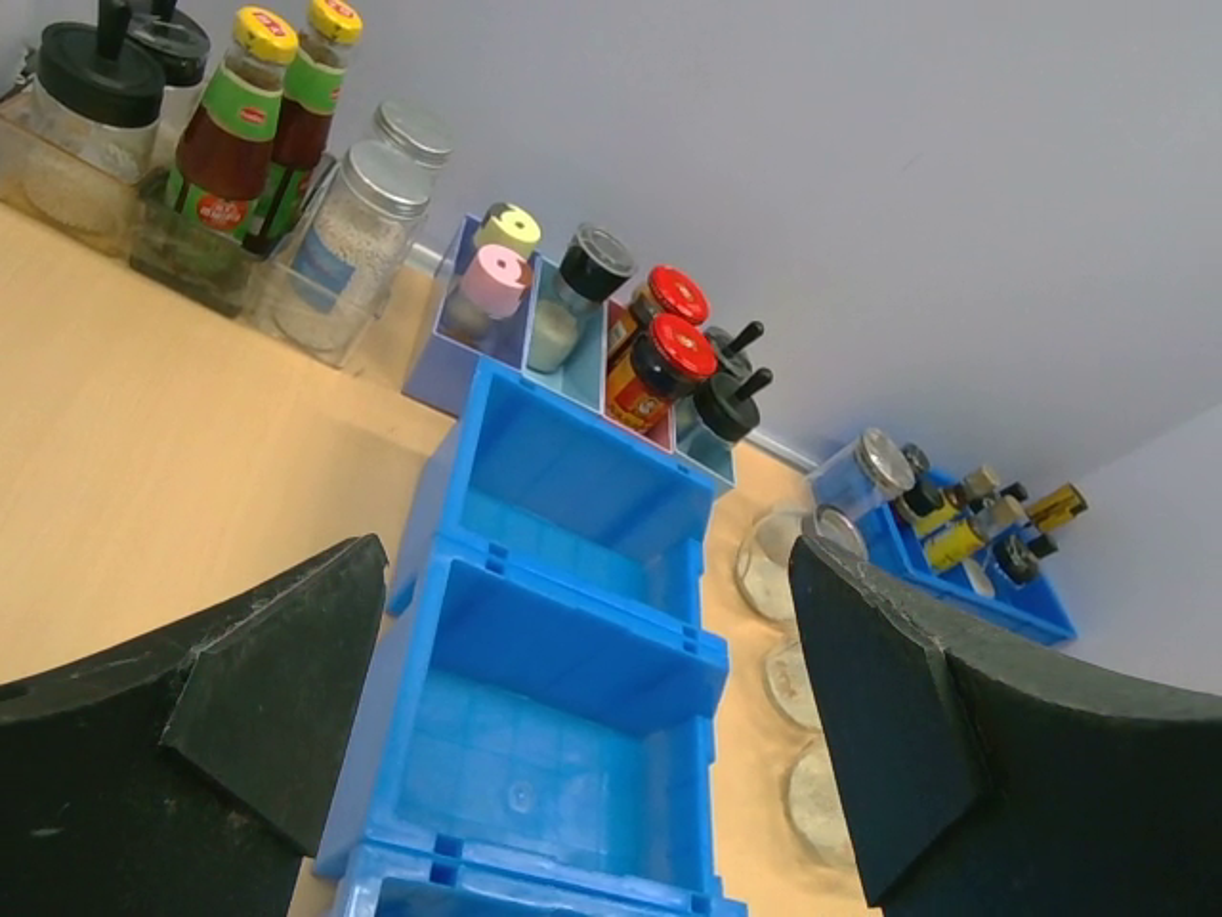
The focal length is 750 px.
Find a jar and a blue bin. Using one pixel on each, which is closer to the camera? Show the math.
Jar: pixel (669, 362), depth ≈ 59.0 cm
Blue bin: pixel (531, 730), depth ≈ 48.2 cm
Depths: 48.2 < 59.0
Answer: blue bin
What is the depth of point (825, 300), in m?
0.759
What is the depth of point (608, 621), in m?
0.425
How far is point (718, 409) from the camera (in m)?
0.644
